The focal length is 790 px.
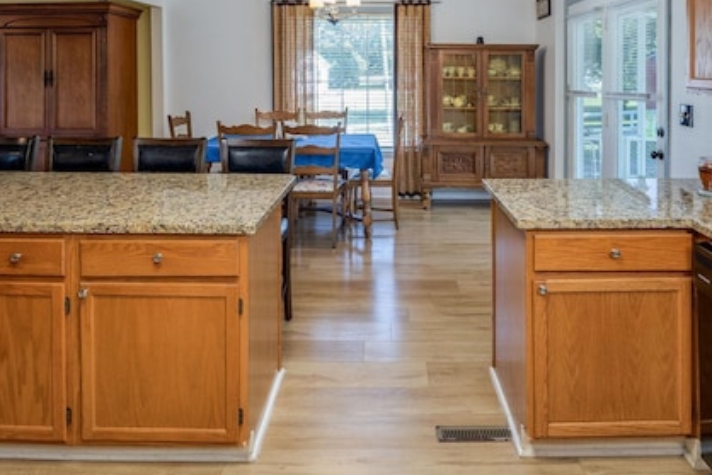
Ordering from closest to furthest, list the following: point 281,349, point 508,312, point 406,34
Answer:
point 508,312, point 281,349, point 406,34

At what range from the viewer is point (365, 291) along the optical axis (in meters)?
4.87

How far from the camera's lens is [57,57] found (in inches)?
260

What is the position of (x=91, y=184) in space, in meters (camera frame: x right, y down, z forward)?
(-1.15, -0.23, 3.37)

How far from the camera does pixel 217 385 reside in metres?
2.57

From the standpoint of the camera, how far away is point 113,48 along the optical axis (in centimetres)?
675

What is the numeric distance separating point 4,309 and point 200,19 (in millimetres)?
5935

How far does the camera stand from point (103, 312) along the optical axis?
254 cm

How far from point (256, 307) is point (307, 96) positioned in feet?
18.0

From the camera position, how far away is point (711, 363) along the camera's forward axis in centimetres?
247

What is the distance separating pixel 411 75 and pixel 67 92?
335 cm

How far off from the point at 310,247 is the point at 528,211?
3604mm

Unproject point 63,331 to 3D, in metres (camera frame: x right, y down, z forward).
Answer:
(-0.94, 0.30, 2.54)

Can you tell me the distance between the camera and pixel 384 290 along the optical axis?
490 cm

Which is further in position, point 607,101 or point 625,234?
point 607,101

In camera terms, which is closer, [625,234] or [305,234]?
[625,234]

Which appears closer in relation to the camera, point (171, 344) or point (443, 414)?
point (171, 344)

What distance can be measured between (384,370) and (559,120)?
4.50 metres

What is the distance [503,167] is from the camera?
25.6ft

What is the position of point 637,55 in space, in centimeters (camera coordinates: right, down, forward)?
(192, -124, 544)

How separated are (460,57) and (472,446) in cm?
555

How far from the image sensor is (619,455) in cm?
276

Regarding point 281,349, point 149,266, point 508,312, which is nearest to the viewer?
point 149,266
